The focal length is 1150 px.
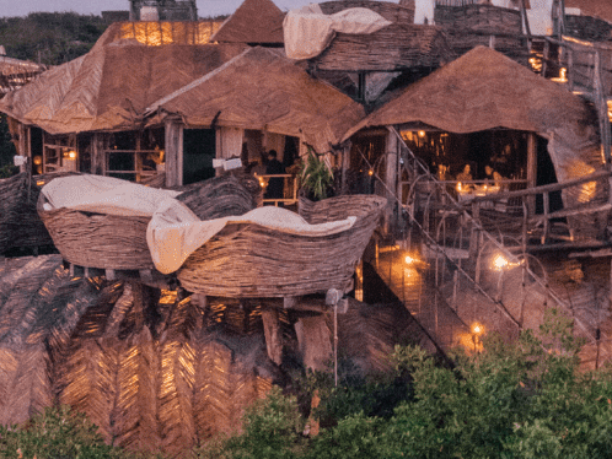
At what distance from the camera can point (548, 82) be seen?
19252 millimetres

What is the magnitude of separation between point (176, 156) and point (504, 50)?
6445 mm

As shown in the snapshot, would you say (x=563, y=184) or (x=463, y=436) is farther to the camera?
(x=563, y=184)

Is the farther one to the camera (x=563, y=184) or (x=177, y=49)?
(x=177, y=49)

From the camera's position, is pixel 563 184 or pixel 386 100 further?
pixel 386 100

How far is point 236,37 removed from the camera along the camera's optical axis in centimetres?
2402

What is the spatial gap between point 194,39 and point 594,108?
33.5ft

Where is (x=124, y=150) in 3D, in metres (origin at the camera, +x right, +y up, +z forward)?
(-3.51, 1.53, 22.34)

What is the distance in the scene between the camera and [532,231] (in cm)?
1690

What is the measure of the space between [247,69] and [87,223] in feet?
19.3

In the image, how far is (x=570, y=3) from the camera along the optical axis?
87.1ft

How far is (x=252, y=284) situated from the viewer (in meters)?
14.3

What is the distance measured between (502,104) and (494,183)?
178 centimetres

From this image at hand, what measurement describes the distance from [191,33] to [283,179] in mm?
6457

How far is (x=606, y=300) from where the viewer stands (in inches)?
633

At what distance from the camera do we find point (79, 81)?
72.0ft

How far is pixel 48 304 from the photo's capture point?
19.1m

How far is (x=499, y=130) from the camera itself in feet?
75.9

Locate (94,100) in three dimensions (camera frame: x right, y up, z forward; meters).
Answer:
(-3.94, 2.41, 21.46)

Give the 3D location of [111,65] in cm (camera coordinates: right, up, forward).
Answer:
(-373, 314, 2212)

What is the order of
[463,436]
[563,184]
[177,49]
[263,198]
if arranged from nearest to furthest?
1. [463,436]
2. [563,184]
3. [263,198]
4. [177,49]

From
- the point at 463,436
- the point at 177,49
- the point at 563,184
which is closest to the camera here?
the point at 463,436

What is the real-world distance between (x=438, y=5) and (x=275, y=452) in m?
14.7
